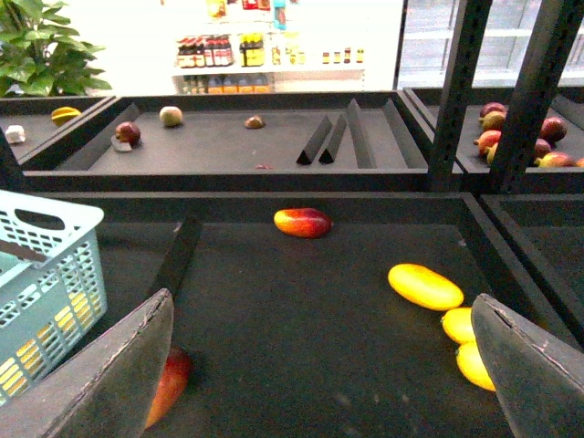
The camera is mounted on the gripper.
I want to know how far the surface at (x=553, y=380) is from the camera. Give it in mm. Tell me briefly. From the lens, the surface at (x=553, y=380) is about 72 millimetres away.
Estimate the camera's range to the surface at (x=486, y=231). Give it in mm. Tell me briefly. From where the picture was taken, the surface at (x=486, y=231) is about 703 millimetres away.
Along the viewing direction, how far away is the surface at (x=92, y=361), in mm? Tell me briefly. The estimated depth of the surface at (x=92, y=361) from the camera is 71 millimetres.
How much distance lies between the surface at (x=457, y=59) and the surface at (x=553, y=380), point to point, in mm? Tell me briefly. distance from the surface at (x=457, y=59) to the surface at (x=553, y=380) is roughly 734 millimetres
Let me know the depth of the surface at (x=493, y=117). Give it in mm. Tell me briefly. In camera coordinates, the surface at (x=493, y=117) has a depth of 1224 millimetres.
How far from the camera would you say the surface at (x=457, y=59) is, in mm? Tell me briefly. The camera sees the surface at (x=457, y=59) at a depth of 672 millimetres.
